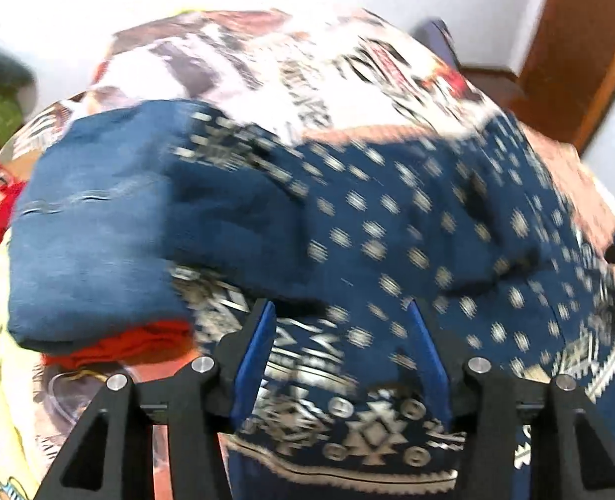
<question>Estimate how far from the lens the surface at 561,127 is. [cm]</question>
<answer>Roughly 131.2 centimeters</answer>
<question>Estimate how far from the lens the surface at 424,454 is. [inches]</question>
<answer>Roughly 5.2 inches</answer>
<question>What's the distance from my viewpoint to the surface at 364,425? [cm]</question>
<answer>Roughly 15.3 centimeters</answer>
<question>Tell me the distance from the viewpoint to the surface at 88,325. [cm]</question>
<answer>Roughly 17.9 centimeters</answer>
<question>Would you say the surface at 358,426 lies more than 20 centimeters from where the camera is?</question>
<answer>No</answer>
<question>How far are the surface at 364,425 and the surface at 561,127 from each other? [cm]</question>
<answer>Roughly 212.6 centimeters</answer>
